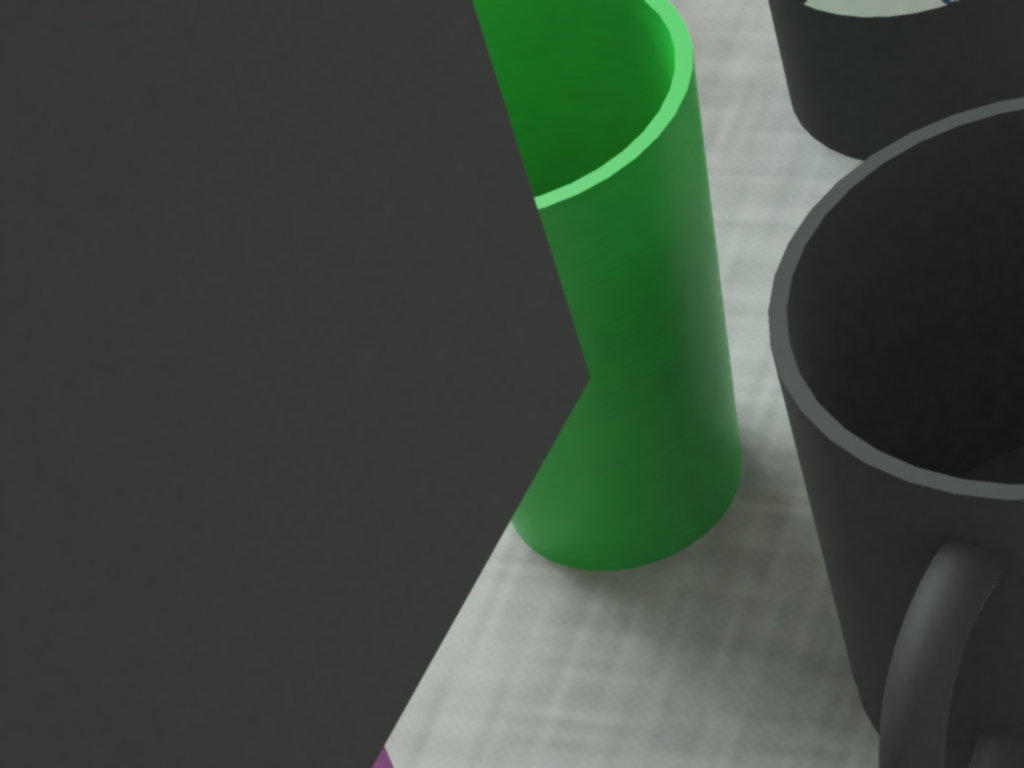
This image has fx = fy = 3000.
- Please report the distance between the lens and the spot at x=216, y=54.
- 309 millimeters
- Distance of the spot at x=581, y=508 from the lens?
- 547 millimeters
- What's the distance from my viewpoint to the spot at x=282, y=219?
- 325 millimeters
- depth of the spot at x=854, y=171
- 496 millimeters
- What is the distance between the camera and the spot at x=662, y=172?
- 496 millimeters
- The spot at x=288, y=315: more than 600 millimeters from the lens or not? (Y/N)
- N
